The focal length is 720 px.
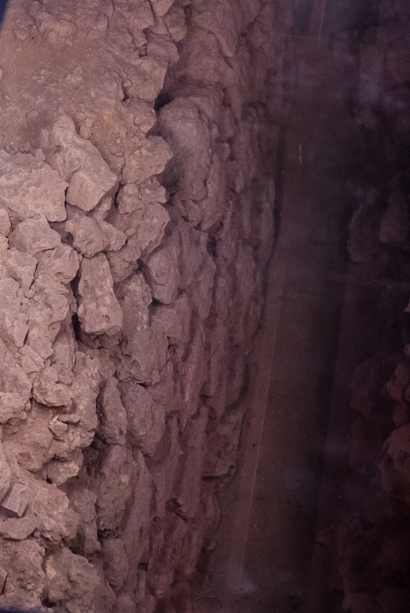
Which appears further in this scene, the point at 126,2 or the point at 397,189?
the point at 397,189

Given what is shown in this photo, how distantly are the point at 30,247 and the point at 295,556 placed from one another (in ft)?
4.20

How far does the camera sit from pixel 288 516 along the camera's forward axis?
239 centimetres

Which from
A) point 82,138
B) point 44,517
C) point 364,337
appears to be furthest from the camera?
point 364,337

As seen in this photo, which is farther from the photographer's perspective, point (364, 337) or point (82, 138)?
point (364, 337)

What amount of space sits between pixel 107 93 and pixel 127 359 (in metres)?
0.88

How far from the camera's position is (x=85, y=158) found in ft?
7.36

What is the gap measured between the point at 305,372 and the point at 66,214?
1196 millimetres

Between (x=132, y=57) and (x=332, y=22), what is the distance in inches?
30.1

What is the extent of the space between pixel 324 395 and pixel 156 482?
0.75 meters

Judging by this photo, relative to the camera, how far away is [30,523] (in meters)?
1.86

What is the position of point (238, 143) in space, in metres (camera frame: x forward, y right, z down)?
(3.14, 0.15, -0.71)

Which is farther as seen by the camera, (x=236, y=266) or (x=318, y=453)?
(x=236, y=266)

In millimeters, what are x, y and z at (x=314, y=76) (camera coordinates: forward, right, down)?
(2794, 422, -890)

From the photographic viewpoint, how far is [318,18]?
265 cm

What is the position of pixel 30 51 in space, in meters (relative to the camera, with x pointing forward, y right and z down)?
(2.27, -0.55, -0.81)

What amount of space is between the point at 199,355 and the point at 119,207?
2.32 ft

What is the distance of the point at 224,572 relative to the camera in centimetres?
227

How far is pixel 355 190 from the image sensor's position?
3.12m

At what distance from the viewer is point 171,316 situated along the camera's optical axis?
8.33 feet

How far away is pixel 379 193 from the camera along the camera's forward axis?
10.2ft

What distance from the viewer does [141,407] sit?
236 cm

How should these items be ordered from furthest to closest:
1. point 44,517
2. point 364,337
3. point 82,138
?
1. point 364,337
2. point 82,138
3. point 44,517
